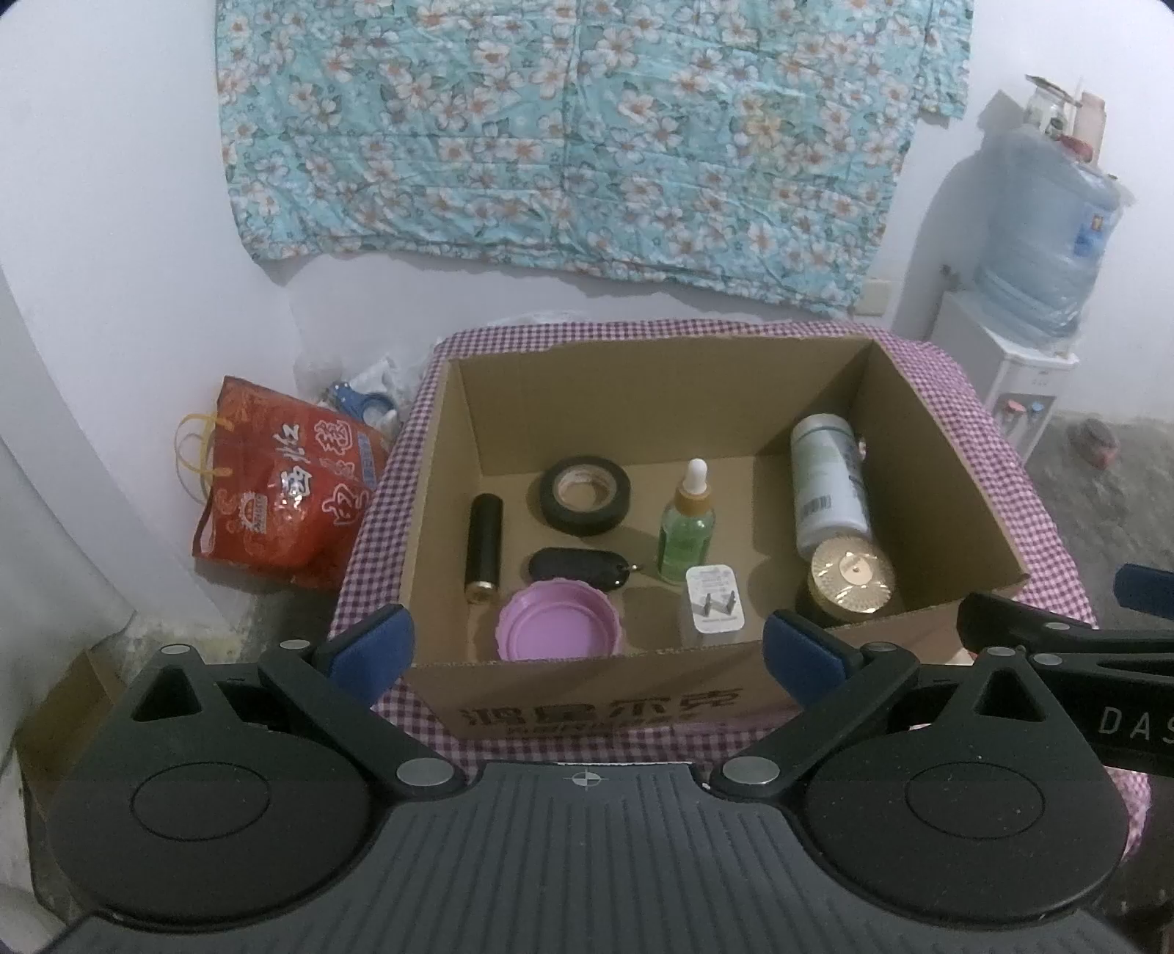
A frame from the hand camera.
### Would panning the wrist camera slightly left bring the gold round lid at (x=852, y=577) nearer the image centre?
no

### If the gold round lid at (x=852, y=577) were packed so it is in the same image column as the black tape roll, would that mean pushing it right?
no

### Taking error as where the robot ended minus where it should be, in image x increasing rightward: if it should be at the black key fob but ended at the white bottle at (x=830, y=485), is the error negative or positive?
positive

### If the goal is to get the white bottle at (x=830, y=485) nearer the photo's vertical midline, should I tap its left or right side?
right

